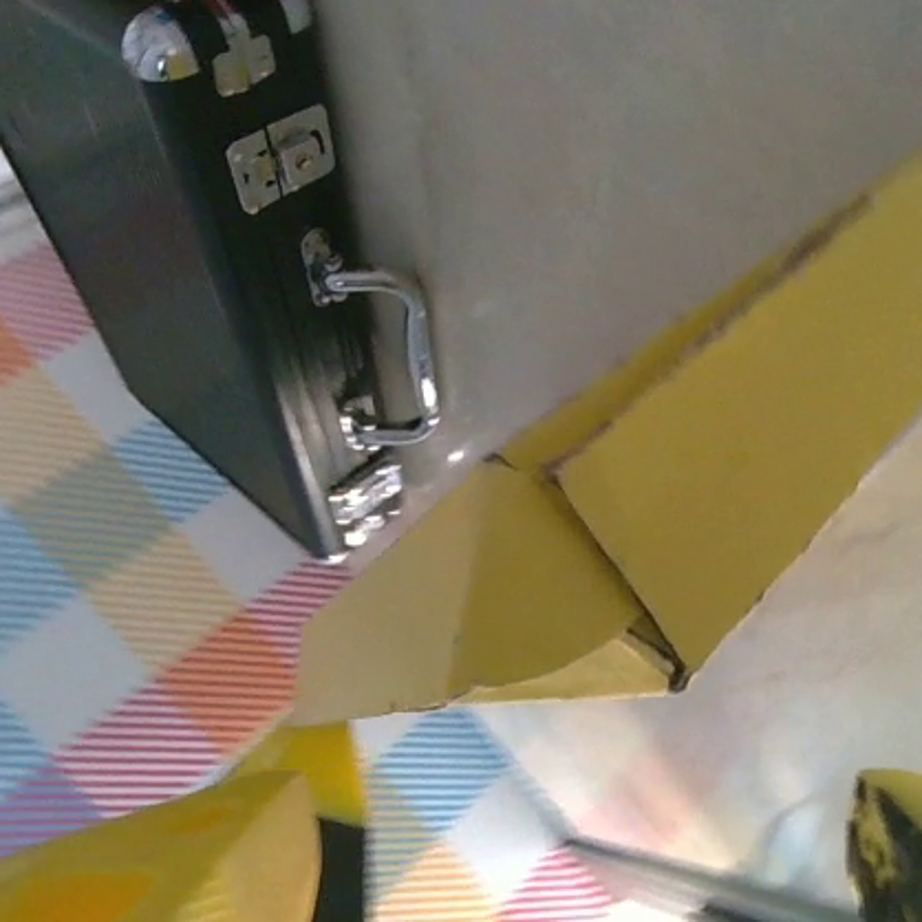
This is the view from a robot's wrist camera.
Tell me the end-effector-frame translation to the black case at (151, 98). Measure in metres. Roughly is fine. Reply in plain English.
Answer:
I can touch the black case with my fingertips by moving 0.13 m left, 0.06 m up and 0.23 m forward.
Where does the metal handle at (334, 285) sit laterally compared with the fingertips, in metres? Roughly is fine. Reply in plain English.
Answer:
The lateral offset of the metal handle at (334, 285) from the gripper fingertips is 0.09 m left.
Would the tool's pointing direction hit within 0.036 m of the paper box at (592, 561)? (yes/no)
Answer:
Yes.
